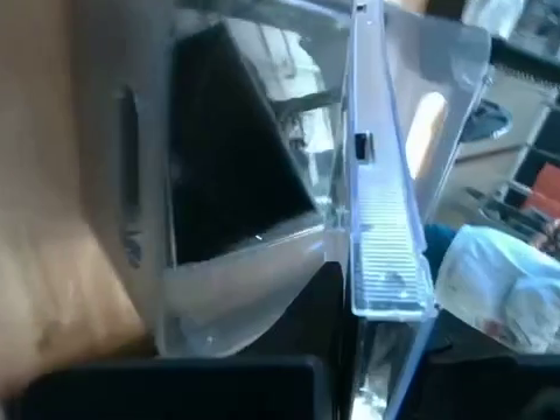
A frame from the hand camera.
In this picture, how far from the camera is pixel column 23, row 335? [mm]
177 mm.
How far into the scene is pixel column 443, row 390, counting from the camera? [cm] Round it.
5 cm.
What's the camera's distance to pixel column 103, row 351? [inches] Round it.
9 in.
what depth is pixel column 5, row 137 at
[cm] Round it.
14 cm.
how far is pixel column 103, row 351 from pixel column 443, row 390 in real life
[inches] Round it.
8 in.
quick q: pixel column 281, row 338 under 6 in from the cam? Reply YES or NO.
YES.
